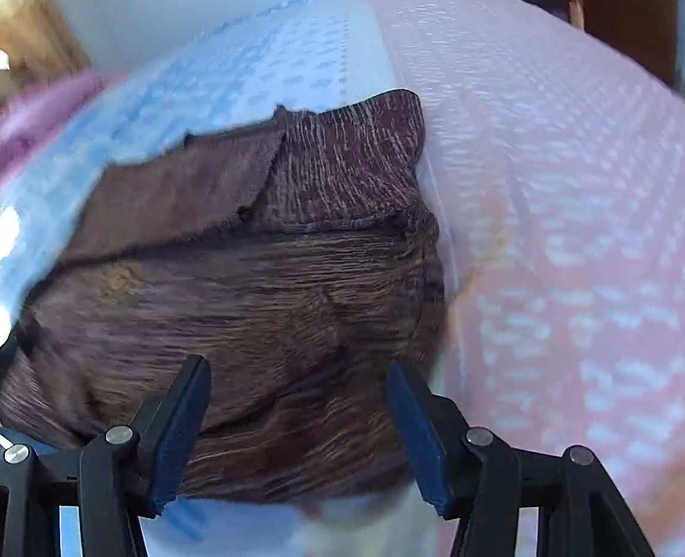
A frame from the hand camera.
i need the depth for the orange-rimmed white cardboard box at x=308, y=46 I can't find the orange-rimmed white cardboard box in this picture.
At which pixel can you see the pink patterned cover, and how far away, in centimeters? x=594, y=214, 20.2 cm
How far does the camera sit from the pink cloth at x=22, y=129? 80.6 cm
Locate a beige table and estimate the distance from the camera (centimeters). This photo doesn't show any beige table.
